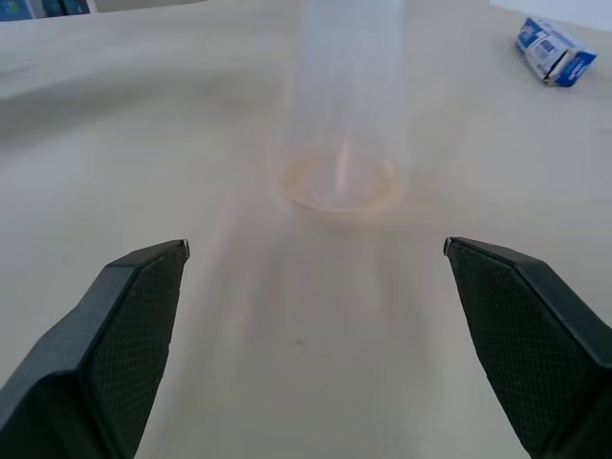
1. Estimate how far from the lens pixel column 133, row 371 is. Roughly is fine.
About 7 cm.
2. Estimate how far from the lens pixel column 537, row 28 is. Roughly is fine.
About 46 cm.
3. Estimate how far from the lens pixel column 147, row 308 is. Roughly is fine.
About 7 cm.
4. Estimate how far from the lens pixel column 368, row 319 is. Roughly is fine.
About 17 cm.
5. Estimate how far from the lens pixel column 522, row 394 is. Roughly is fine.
About 7 cm.
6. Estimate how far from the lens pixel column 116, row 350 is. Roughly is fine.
About 6 cm.
